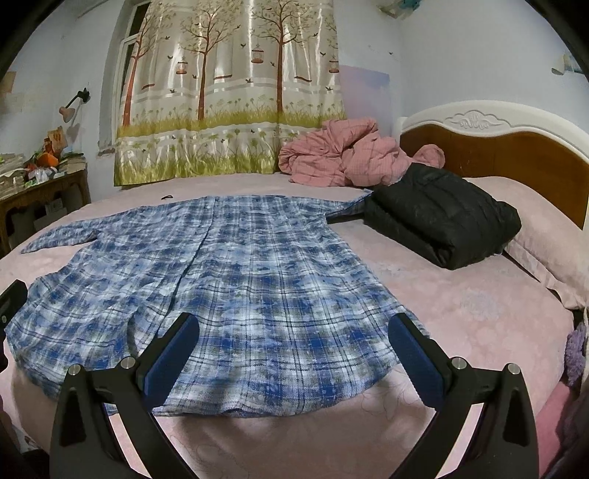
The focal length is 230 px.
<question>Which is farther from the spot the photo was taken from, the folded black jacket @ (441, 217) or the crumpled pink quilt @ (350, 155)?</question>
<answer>crumpled pink quilt</answer>
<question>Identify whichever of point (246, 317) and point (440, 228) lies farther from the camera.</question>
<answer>point (440, 228)</answer>
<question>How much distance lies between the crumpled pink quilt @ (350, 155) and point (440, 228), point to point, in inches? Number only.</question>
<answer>31.1</answer>
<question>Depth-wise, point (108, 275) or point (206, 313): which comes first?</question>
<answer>point (206, 313)</answer>
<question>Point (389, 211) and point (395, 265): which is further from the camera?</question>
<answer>point (389, 211)</answer>
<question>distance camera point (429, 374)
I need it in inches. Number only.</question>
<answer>2.4</answer>
